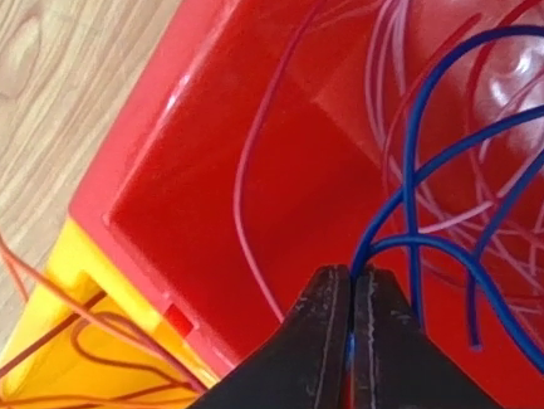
In the real scene, the surface at (77, 126) and the surface at (462, 156) are separated by 6.1 inches, point to point.
The estimated depth of the surface at (475, 370) from the camera is 7.7 inches.
The surface at (174, 398) is more remote from the camera than the surface at (462, 156) by 3.5 inches.
Between the surface at (77, 126) and the surface at (529, 295), the more distant from the lens is the surface at (77, 126).
